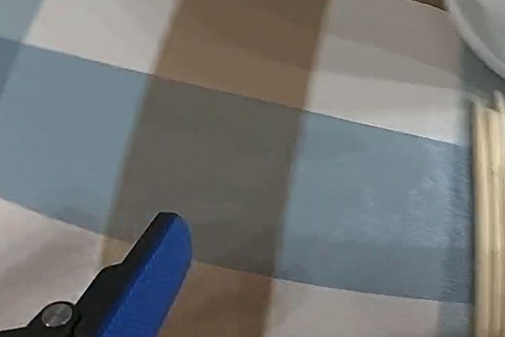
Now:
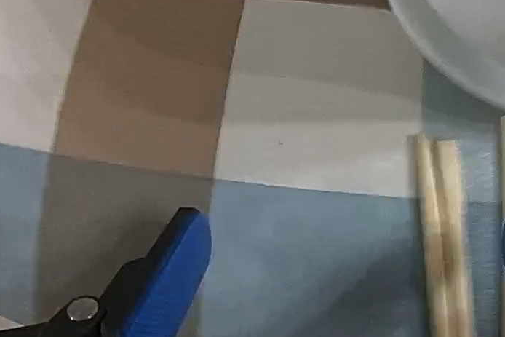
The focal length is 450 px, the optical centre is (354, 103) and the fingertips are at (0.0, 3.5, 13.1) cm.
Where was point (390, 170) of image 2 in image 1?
[445, 123]
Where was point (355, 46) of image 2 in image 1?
[416, 30]
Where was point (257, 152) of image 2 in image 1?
[340, 95]
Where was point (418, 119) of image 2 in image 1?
[459, 89]
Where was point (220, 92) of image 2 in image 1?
[309, 45]
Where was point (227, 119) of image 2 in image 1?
[315, 66]
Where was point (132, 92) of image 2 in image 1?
[232, 34]
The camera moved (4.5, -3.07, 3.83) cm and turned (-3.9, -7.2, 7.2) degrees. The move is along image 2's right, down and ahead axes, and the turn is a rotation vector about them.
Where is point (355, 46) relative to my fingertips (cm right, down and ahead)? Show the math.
Match in image 1: (416, 30)
Lens distortion: small
With the camera's turn undone = (416, 30) rotated by (3.9, 7.2, -7.2) degrees = (464, -15)
Disparity in x = 464 - 355 = 109 px
Pixels from centre = 464 - 354 = 110 px
Depth = (focal length × move right - pixels from centre × move ahead) / disparity = (450 × 4.5 - 110 × 3.83) / 109 = (2025 - 421.3) / 109 = 1603.7 / 109 = 14.7 cm
Right of the camera = (x - centre x) × depth / focal length = (355 - 354) × 14.7 / 450 = 0.0 cm
Down from the camera = (y - centre y) × depth / focal length = (46 - 103) × 14.7 / 450 = -1.9 cm
From the fingertips = (right, down, depth) - fingertips = (0.0, -1.9, 14.7) - (0.0, 3.5, 13.1) = (0.0, -5.4, 1.6) cm
Would closing now pinch that exact spot? no
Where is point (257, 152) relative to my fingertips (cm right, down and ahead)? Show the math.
Match in image 1: (340, 95)
Lens distortion: small
With the camera's turn undone = (340, 95) rotated by (3.9, 7.2, -7.2) degrees = (394, 62)
Disparity in x = 394 - 257 = 137 px
Pixels from centre = 394 - 354 = 40 px
Depth = (focal length × move right - pixels from centre × move ahead) / disparity = (450 × 4.5 - 40 × 3.83) / 137 = (2025 - 153.2) / 137 = 1871.8 / 137 = 13.7 cm
Right of the camera = (x - centre x) × depth / focal length = (257 - 354) × 13.7 / 450 = -3.0 cm
Down from the camera = (y - centre y) × depth / focal length = (152 - 103) × 13.7 / 450 = 1.5 cm
From the fingertips = (right, down, depth) - fingertips = (-3.0, 1.5, 13.7) - (0.0, 3.5, 13.1) = (-3.0, -2.0, 0.6) cm
Would closing now pinch that exact spot? maybe
